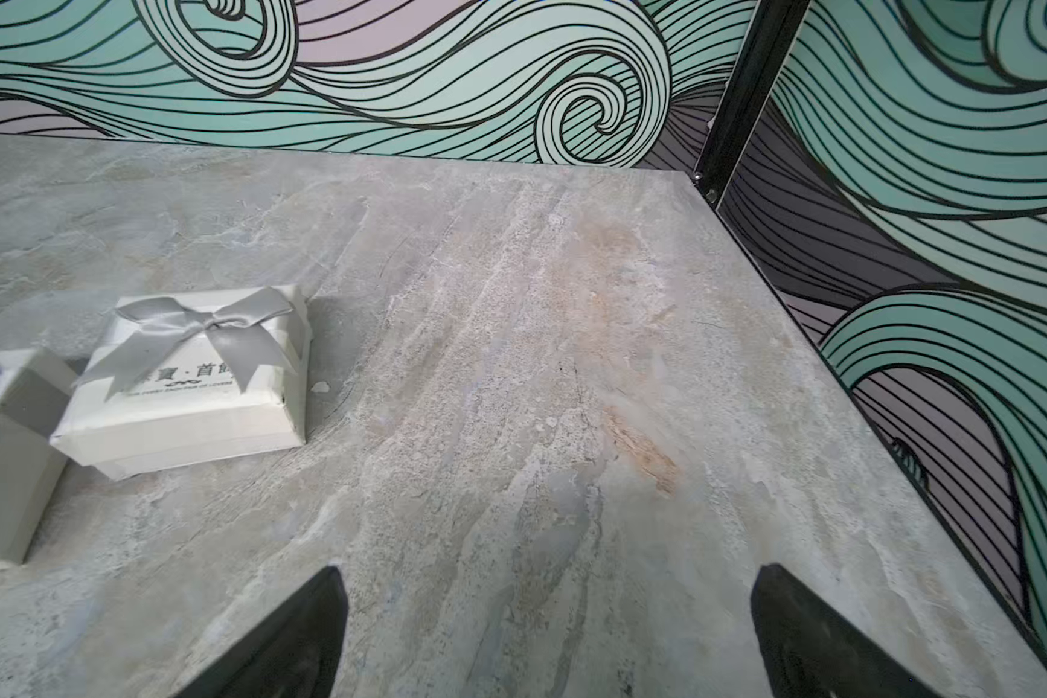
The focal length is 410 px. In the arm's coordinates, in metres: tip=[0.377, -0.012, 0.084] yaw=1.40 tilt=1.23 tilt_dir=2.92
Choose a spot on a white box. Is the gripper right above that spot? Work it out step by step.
White box: pixel (186, 418)
Spot straight below the gripper: (509, 657)
Gap right in the picture ≈ -0.137 m
Gap up in the picture ≈ 0.065 m
Picture right, in the arm's axes = (cos(yaw), sin(yaw)) = (cos(1.40), sin(1.40)) = (0.170, 0.985)
Picture up, in the arm's axes = (-sin(yaw), cos(yaw)) = (-0.985, 0.170)
Move = gap right × picture right + gap up × picture up = -0.137 × (0.170, 0.985) + 0.065 × (-0.985, 0.170) = (-0.087, -0.124) m
Target = tip + move = (0.377, -0.012) + (-0.087, -0.124) = (0.290, -0.136) m
Distance to move = √((-0.087)² + (-0.124)²) = 0.151 m
Lined up (within 0.02 m)? 0.151 ≥ 0.02, so no
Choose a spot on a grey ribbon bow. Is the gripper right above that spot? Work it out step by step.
Grey ribbon bow: pixel (242, 340)
Spot straight below the gripper: (509, 657)
Gap right in the picture ≈ -0.126 m
Gap up in the picture ≈ 0.095 m
Picture right, in the arm's axes = (cos(yaw), sin(yaw)) = (cos(1.40), sin(1.40)) = (0.170, 0.985)
Picture up, in the arm's axes = (-sin(yaw), cos(yaw)) = (-0.985, 0.170)
Move = gap right × picture right + gap up × picture up = -0.126 × (0.170, 0.985) + 0.095 × (-0.985, 0.170) = (-0.115, -0.108) m
Target = tip + move = (0.377, -0.012) + (-0.115, -0.108) = (0.262, -0.120) m
Distance to move = √((-0.115)² + (-0.108)²) = 0.158 m
Lined up (within 0.02 m)? 0.158 ≥ 0.02, so no
